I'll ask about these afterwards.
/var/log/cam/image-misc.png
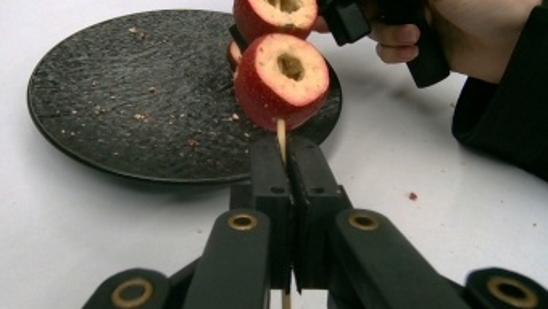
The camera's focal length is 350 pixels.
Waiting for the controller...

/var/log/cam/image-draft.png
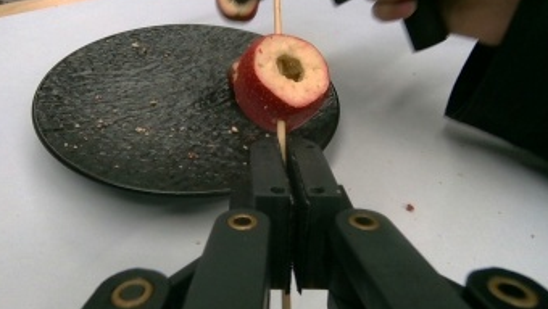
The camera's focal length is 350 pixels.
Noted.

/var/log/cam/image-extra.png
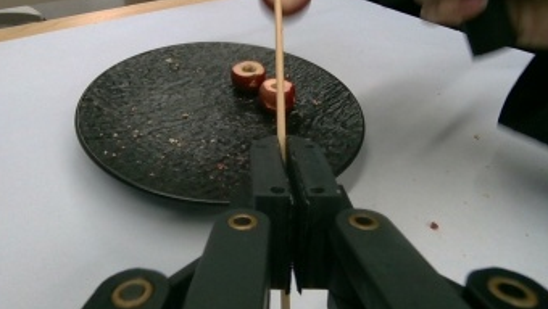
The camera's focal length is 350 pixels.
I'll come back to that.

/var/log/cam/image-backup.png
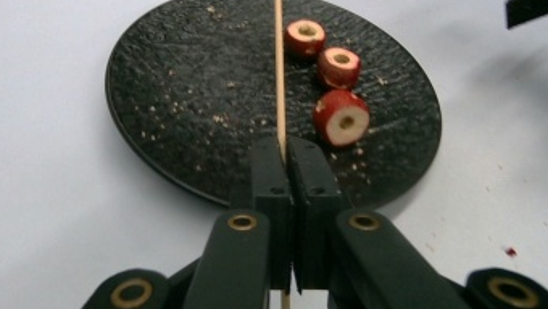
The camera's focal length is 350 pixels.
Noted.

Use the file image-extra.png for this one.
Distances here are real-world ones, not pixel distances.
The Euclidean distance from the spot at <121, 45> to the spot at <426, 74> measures 33.2 centimetres.
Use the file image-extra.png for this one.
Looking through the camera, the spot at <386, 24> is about 50.0 centimetres away.
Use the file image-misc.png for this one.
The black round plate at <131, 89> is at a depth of 23.8 centimetres.
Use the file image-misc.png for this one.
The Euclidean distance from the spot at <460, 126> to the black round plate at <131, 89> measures 24.0 centimetres.
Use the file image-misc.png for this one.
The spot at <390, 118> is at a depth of 27.8 centimetres.
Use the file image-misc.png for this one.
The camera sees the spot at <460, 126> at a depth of 26.7 centimetres.
